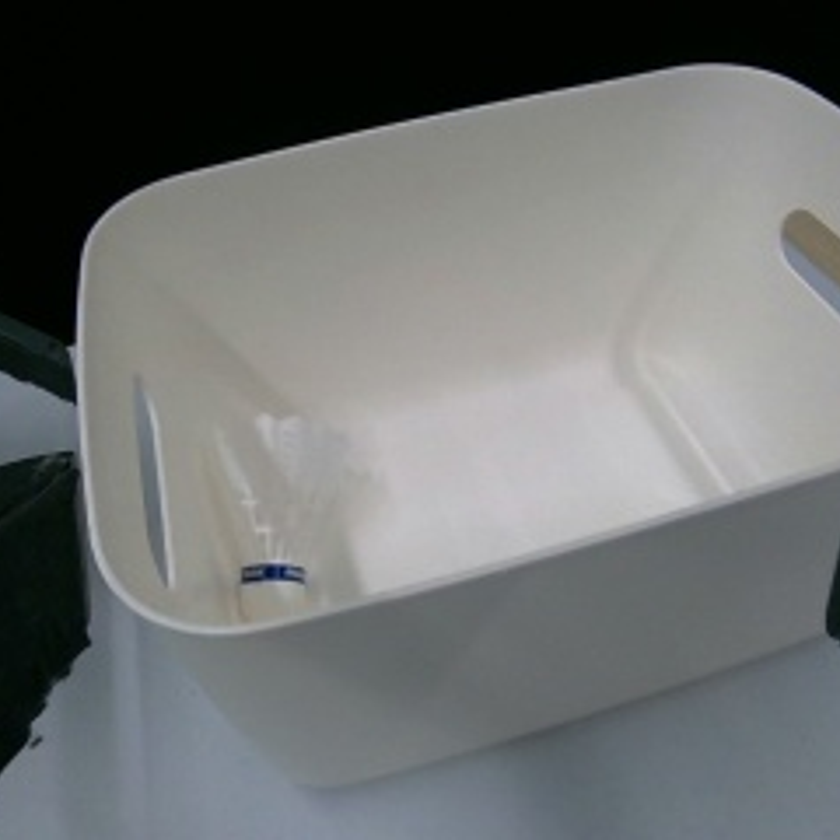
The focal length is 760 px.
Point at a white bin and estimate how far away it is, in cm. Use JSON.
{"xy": [491, 285], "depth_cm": 33.8}
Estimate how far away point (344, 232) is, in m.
0.30
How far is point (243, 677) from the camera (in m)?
0.17
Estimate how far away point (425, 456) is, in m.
0.35
